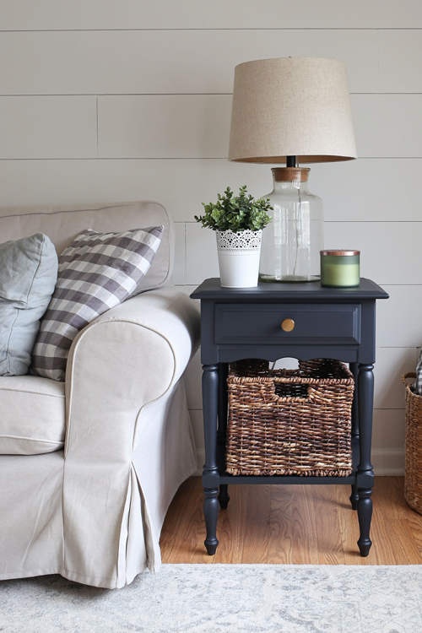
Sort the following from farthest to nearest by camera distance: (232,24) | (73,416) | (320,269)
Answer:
(232,24) > (320,269) > (73,416)

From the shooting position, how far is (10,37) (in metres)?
2.09

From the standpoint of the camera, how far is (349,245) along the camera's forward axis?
210 cm

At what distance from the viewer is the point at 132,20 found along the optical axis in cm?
205

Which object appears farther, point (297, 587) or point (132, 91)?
point (132, 91)

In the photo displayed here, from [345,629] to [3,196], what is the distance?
1.76m

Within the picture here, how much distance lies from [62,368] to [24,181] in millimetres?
949

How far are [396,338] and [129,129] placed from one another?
1196mm

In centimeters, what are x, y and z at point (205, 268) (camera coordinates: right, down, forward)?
(-2, -17, 216)

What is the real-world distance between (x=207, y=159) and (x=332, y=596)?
4.65 ft

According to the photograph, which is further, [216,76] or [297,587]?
[216,76]

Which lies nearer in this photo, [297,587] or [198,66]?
[297,587]

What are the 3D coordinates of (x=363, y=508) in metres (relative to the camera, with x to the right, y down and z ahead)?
(0.40, 0.50, 1.58)

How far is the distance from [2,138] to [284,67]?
3.55ft

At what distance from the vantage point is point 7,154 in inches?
84.5

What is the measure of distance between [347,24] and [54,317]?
54.5 inches

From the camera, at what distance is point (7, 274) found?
1.55 meters

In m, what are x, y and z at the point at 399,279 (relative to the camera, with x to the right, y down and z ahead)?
(0.66, -0.13, 2.11)

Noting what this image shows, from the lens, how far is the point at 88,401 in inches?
53.6

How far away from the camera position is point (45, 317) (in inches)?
62.0

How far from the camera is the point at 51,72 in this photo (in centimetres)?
210

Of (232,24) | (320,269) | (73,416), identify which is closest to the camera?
(73,416)

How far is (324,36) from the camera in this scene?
2.01 meters
